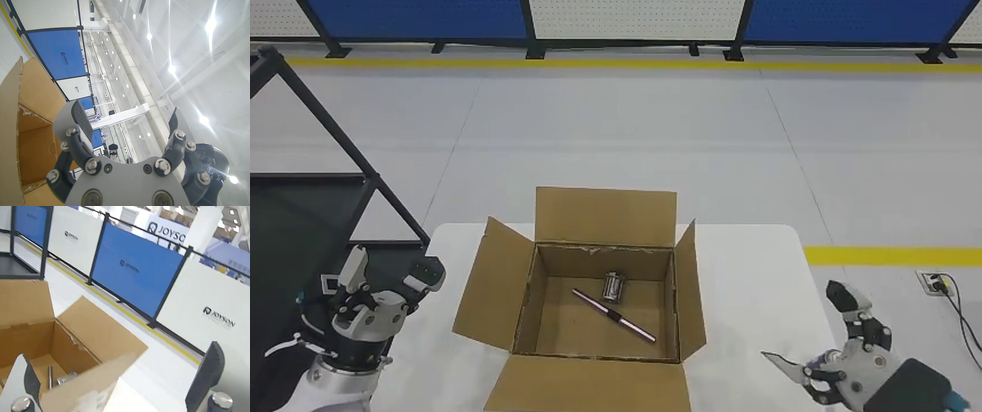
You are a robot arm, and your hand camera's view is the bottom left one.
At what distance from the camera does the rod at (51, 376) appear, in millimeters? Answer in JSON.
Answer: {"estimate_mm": 527}
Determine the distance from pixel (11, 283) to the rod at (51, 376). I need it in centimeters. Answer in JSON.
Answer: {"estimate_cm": 29.1}
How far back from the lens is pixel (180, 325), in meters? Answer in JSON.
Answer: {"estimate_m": 2.342}
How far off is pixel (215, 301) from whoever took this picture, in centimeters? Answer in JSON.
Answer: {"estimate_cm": 210.9}
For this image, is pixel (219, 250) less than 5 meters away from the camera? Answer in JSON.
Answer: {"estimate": true}
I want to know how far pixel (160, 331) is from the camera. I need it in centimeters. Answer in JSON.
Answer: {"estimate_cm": 249.7}
